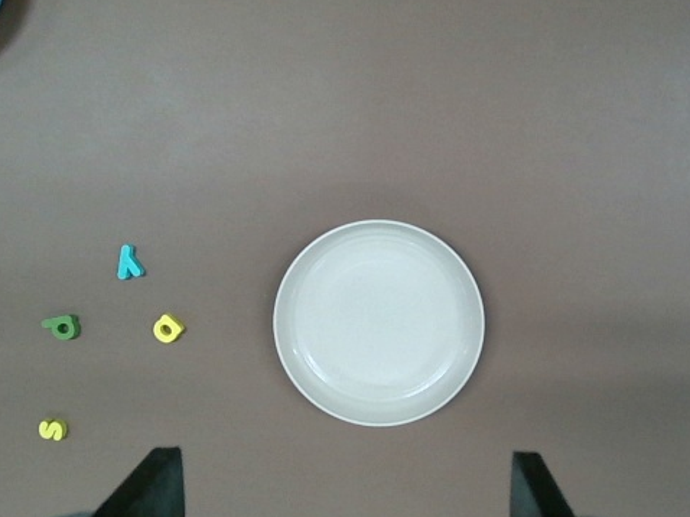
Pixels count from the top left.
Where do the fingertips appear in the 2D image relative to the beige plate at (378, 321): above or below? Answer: In the 2D image, the fingertips are below the beige plate at (378, 321).
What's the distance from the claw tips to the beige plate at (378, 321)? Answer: About 38.1 cm from the beige plate.
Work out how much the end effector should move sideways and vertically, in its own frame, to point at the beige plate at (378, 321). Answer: Shift 0.5 cm to the right and 4.3 cm down.
